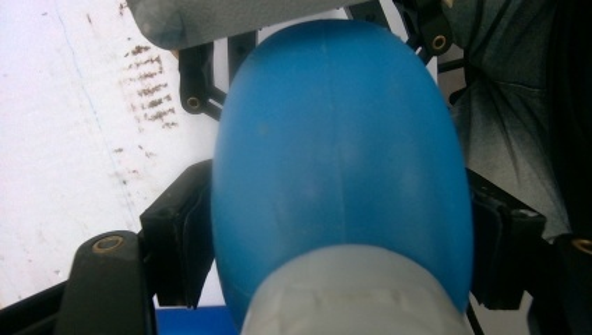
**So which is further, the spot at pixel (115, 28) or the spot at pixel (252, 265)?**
the spot at pixel (115, 28)

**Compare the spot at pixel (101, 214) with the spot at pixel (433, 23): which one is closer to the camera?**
the spot at pixel (433, 23)

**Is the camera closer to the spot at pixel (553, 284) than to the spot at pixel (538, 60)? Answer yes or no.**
yes

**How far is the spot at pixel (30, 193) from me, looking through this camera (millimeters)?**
307 mm

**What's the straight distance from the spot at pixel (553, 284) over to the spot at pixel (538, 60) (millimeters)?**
356 mm

